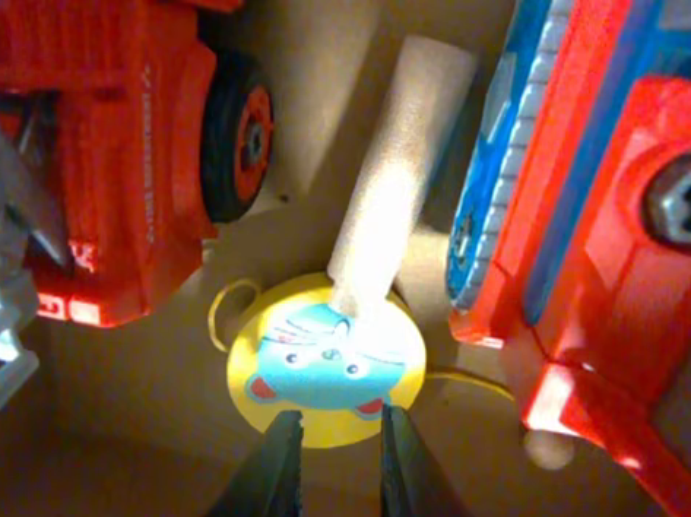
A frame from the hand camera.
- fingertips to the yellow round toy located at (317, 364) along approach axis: 2.3 cm.
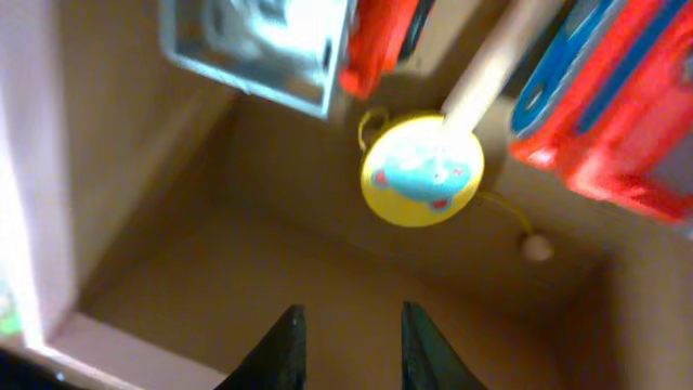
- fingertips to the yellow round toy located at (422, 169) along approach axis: 5.8 cm.
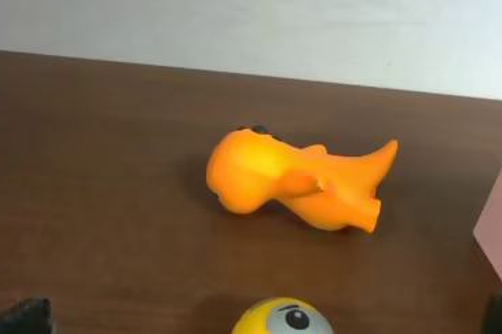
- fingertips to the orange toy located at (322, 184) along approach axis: 21.3 cm.
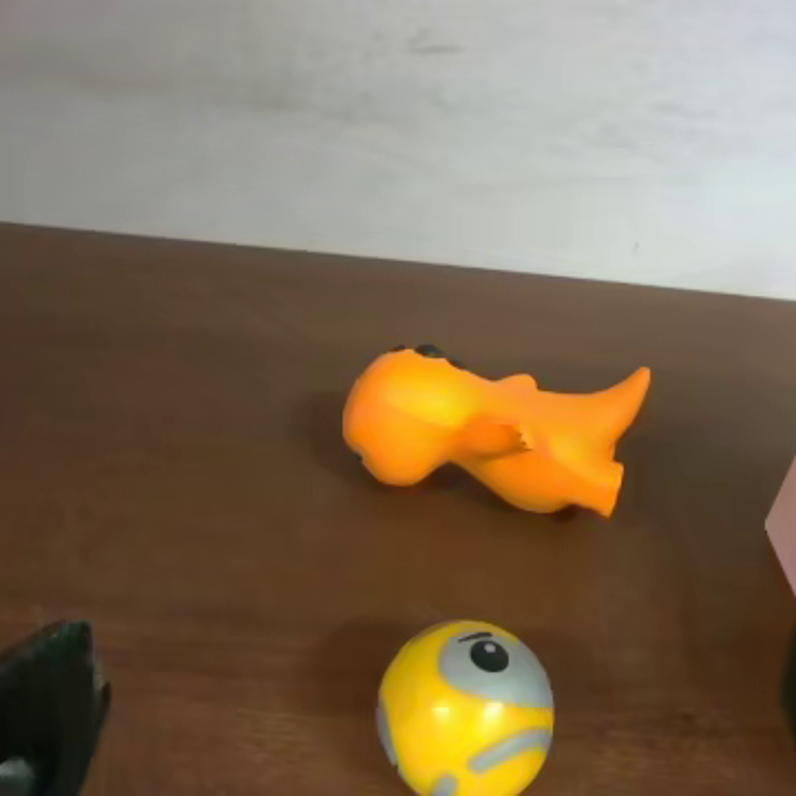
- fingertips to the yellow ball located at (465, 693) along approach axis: 8.6 cm.
